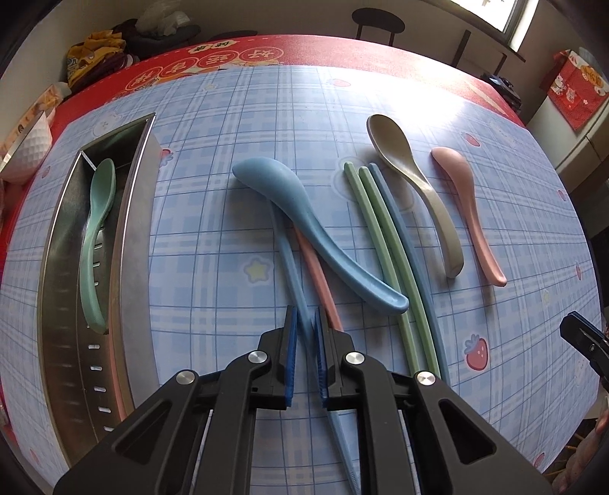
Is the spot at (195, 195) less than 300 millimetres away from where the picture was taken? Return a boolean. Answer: true
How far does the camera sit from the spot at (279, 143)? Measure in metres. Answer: 0.180 metres
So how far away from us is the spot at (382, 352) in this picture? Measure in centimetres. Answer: 12.3 centimetres
